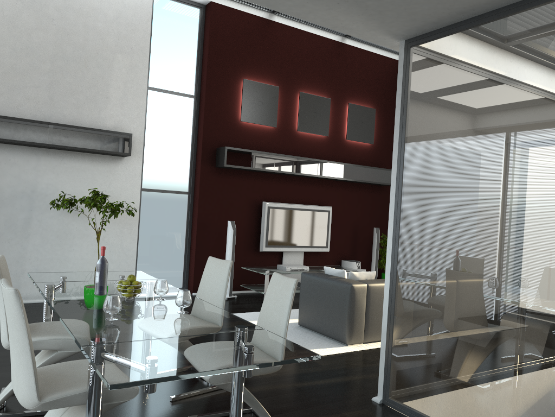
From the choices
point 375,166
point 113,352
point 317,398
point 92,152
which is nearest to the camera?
point 113,352

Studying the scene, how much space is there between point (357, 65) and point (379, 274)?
402 cm

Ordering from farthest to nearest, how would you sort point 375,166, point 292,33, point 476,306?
1. point 375,166
2. point 292,33
3. point 476,306

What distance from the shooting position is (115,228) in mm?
6692

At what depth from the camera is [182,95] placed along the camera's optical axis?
738cm

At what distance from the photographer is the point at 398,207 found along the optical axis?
11.6 ft

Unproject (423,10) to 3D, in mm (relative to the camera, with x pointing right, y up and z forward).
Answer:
(922, 1252, 3046)

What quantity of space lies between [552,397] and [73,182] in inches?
229

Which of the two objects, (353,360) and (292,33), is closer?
(353,360)

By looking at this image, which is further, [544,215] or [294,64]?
[294,64]

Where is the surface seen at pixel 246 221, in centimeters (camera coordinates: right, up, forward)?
(-51, -21, 782)

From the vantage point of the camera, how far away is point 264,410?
9.66 feet

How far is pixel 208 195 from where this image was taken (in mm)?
7437

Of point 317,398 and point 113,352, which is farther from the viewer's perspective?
point 317,398

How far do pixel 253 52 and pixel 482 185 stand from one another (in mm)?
5613

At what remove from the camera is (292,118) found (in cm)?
824

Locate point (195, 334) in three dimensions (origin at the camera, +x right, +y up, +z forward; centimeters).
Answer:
(-41, -63, 240)

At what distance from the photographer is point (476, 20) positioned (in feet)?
10.1

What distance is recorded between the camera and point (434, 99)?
333 centimetres

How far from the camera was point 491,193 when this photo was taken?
293 cm

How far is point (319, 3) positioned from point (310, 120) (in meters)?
5.36

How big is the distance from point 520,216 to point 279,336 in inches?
60.9

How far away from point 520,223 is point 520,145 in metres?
0.45
